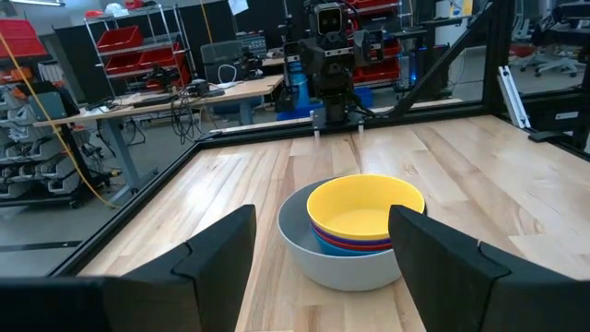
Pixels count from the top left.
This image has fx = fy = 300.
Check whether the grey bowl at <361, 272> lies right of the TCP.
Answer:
Yes.
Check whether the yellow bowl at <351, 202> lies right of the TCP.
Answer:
Yes.
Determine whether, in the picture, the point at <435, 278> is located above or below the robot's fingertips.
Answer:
Below.
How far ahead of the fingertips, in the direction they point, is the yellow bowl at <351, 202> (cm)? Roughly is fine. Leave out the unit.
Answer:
22
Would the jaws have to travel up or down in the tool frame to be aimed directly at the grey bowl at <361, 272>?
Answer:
down
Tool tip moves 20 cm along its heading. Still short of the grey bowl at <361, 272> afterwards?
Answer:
No.
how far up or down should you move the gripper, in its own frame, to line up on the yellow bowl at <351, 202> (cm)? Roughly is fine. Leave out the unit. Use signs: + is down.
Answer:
10
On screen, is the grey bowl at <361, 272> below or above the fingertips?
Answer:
Below.
